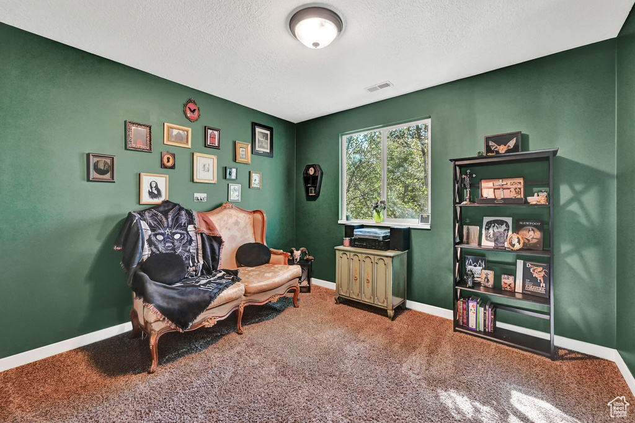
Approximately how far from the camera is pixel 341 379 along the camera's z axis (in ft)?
6.42

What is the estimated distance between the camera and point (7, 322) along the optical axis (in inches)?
82.8

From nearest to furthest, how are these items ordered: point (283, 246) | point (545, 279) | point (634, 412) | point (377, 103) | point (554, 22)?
1. point (634, 412)
2. point (554, 22)
3. point (545, 279)
4. point (377, 103)
5. point (283, 246)

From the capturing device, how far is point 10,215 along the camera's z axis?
2.11 m

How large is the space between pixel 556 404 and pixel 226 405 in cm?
207

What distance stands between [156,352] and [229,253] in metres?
1.40

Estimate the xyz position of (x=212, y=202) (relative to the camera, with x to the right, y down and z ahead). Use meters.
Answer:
(-1.33, -0.11, 3.44)

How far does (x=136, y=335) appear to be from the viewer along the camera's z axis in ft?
8.45

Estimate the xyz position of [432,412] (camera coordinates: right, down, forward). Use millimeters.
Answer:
(695, 1217, 1640)

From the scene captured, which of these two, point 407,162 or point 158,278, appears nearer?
point 158,278

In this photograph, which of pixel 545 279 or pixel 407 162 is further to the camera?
pixel 407 162

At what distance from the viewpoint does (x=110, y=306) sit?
8.54 ft

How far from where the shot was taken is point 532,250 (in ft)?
7.74

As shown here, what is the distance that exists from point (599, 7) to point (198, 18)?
110 inches

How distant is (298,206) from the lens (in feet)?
14.9

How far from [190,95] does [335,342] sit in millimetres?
3124

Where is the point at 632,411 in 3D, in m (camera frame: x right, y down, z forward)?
(1.90, 1.21, 1.64)

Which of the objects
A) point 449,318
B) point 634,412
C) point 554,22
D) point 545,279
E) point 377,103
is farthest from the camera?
point 377,103

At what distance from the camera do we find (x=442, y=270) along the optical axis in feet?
10.1

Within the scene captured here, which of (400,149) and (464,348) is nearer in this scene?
(464,348)

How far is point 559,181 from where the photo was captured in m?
2.42

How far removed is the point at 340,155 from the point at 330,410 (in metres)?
3.14

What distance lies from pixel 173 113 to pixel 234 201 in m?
1.25
